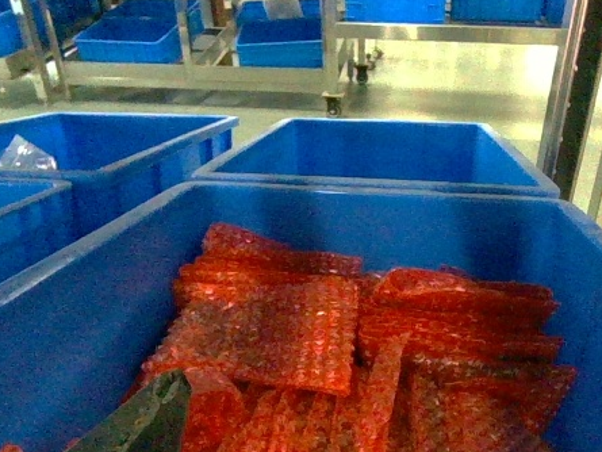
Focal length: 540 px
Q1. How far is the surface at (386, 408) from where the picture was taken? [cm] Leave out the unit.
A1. 30.0

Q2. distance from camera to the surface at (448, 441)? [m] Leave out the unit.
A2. 0.302

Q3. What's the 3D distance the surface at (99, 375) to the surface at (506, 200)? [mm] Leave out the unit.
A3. 351

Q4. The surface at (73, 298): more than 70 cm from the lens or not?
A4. no

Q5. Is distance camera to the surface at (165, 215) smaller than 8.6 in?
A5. no

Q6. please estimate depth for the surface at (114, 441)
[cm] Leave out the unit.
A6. 7.8

